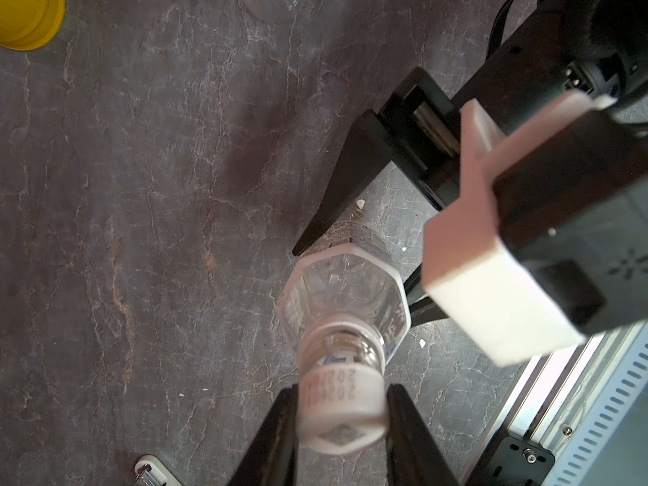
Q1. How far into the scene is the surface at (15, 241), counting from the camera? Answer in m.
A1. roughly 0.328 meters

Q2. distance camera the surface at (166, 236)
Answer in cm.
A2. roughly 31.4 centimeters

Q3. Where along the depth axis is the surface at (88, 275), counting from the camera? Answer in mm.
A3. roughly 329 millimeters

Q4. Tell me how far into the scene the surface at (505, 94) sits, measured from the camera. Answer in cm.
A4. roughly 12.1 centimeters

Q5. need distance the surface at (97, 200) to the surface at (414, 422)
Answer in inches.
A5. roughly 14.2 inches

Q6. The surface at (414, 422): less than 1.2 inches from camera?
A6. no

